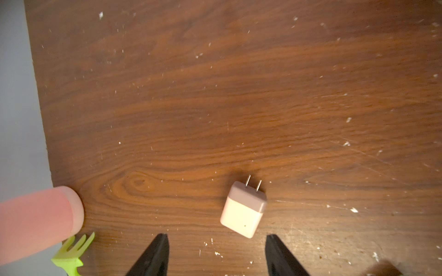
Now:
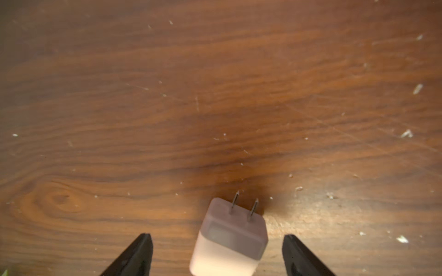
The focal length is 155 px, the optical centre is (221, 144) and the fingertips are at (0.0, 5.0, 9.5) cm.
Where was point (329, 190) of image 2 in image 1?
[305, 177]
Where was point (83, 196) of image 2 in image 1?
[153, 181]
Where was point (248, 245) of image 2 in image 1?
[255, 204]
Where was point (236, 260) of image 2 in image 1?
[248, 213]
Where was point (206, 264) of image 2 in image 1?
[231, 215]
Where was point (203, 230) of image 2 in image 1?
[229, 195]
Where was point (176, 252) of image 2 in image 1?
[209, 219]
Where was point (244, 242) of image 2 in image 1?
[253, 202]
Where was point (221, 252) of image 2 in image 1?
[239, 207]
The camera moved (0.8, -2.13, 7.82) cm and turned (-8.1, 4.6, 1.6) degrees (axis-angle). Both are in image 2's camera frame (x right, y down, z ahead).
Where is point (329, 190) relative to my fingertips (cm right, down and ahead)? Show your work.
Same point in image 1: (305, 177)
Lens distortion: small
With the camera's turn undone = (305, 177) rotated by (8.1, -4.6, -1.6) degrees = (289, 152)
Parallax in x = 289 - 329 = -40 px
Pixels from centre = 289 - 221 = 68 px
Depth = (focal length * move right - pixels from centre * move ahead) / parallax = (155 * 0.8 - 68 * 7.82) / (-40) = (124 - 531.76) / (-40) = -407.76 / (-40) = 10.2 cm
Right of the camera ≈ 7.1 cm
Down from the camera ≈ 2.8 cm
Offset = (right, down, depth) - fingertips = (7.1, 2.8, 10.2) - (0.0, 5.0, 9.5) = (7.1, -2.2, 0.7) cm
Between the fingers? no
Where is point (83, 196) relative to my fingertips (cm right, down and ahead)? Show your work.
Same point in image 1: (153, 181)
Lens distortion: small
With the camera's turn undone = (153, 181) rotated by (8.1, -4.6, -1.6) degrees = (140, 161)
Parallax in x = 140 - 83 = 57 px
Pixels from centre = 140 - 221 = -81 px
Depth = (focal length * move right - pixels from centre * move ahead) / parallax = (155 * 0.8 - (-81) * 7.82) / 57 = (124 - (-633.42)) / 57 = 757.42 / 57 = 13.3 cm
Right of the camera ≈ -11.9 cm
Down from the camera ≈ 4.2 cm
Offset = (right, down, depth) - fingertips = (-11.9, 4.2, 13.3) - (0.0, 5.0, 9.5) = (-11.9, -0.8, 3.8) cm
Between the fingers? no
